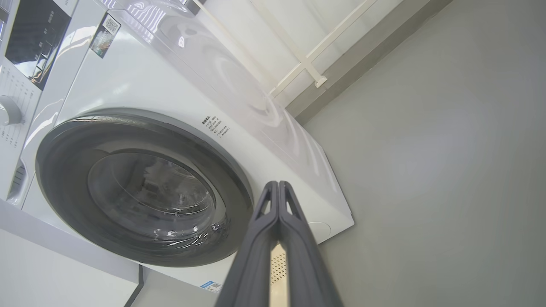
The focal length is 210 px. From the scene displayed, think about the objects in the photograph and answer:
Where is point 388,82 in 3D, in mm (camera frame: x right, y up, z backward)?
(520, 396, -916)

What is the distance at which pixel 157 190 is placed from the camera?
21.59 inches

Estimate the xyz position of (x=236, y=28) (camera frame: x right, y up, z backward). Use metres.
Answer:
(-0.196, 0.783, -1.132)

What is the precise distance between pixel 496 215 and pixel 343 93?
92.3cm

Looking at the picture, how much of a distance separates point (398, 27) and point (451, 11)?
21.6 cm

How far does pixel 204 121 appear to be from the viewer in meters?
0.40

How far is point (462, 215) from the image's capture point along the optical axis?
43.5cm

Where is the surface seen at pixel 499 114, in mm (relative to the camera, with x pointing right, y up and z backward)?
(570, 140, -492)

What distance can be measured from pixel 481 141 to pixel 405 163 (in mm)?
179

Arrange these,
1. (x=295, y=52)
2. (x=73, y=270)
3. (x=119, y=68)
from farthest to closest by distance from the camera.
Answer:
1. (x=73, y=270)
2. (x=295, y=52)
3. (x=119, y=68)

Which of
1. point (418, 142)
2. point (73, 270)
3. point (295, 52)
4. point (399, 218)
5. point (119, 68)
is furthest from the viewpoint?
point (73, 270)

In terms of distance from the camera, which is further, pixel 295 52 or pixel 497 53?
pixel 295 52

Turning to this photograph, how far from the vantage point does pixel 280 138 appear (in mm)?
543

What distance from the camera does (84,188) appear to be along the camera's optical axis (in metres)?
0.48

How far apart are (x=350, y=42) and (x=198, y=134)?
1258 mm

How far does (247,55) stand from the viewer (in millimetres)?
1212

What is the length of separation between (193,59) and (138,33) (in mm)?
113

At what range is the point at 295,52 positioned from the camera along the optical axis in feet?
3.84

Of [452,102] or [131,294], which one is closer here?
[452,102]

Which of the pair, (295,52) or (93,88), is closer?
(93,88)

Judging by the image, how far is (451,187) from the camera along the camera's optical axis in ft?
1.59

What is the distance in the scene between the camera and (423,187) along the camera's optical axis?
535 mm

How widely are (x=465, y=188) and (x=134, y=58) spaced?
2.342 feet
